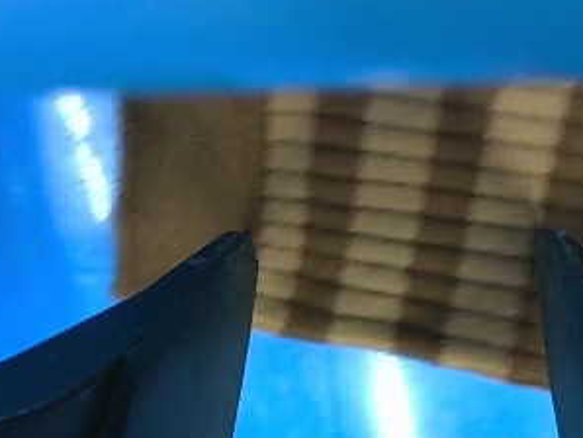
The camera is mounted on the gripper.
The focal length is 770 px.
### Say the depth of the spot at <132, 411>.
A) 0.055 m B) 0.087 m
B) 0.087 m

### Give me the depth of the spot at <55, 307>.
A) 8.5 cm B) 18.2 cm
B) 18.2 cm

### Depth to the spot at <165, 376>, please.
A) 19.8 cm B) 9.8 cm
B) 9.8 cm

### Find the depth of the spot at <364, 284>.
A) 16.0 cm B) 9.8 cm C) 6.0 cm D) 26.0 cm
A) 16.0 cm

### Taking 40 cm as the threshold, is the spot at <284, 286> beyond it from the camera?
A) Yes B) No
B) No

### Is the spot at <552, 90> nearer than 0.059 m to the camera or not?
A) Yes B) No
B) No

